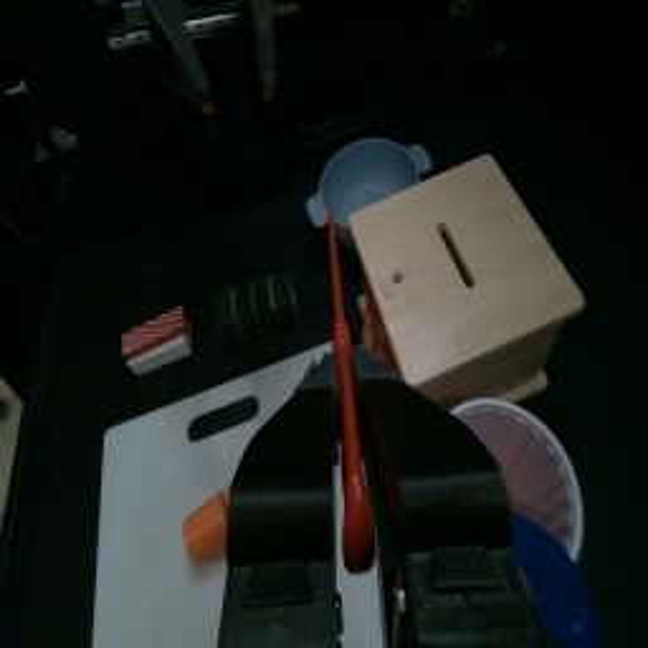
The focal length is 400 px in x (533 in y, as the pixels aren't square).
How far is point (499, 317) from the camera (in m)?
0.316
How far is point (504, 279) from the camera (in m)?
0.328
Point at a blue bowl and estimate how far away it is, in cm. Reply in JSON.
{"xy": [375, 173], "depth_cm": 51.6}
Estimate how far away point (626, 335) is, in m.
0.409
